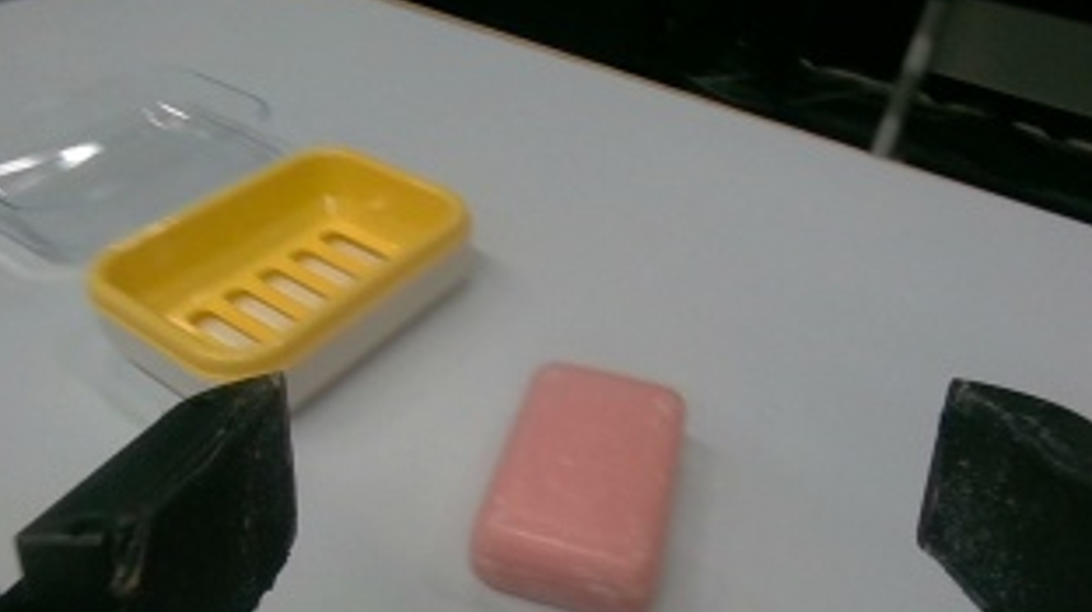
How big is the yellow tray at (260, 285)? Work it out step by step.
Physical size ≈ 13.7 cm
Edges: (130, 359), (456, 196)
Size in the image = √((456 - 130)² + (359 - 196)²) = 364 px
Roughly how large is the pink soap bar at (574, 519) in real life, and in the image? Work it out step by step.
Physical size ≈ 7.5 cm
Edges: (554, 602), (611, 374)
Size in the image = √((611 - 554)² + (602 - 374)²) = 235 px
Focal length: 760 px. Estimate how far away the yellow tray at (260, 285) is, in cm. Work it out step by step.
Distance = focal length × physical size / size in the image = 760 × 13.7 / 364 = 28.6 cm
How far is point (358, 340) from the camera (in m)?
0.277
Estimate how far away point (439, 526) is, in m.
0.243
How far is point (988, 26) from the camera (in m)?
1.482
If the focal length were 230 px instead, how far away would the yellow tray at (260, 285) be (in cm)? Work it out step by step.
Distance = focal length × physical size / size in the image = 230 × 13.7 / 364 = 8.7 cm
